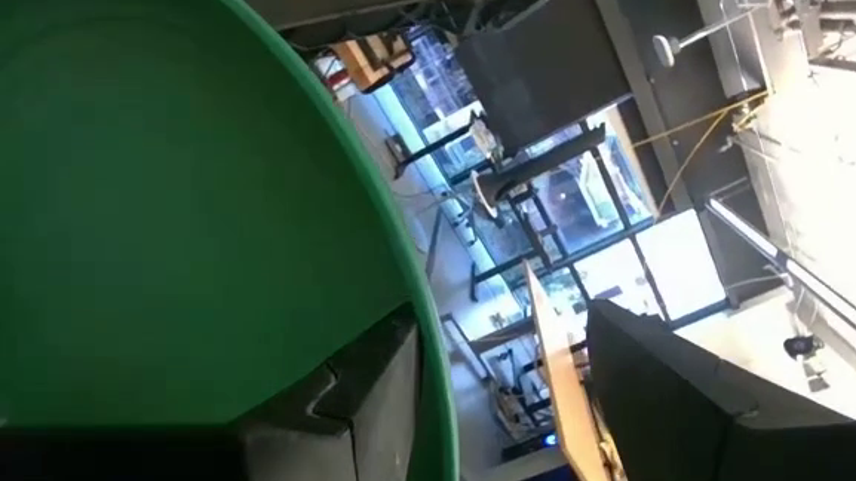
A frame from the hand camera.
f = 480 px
### fingertips to the green plate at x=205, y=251 under 5 in?
Yes.

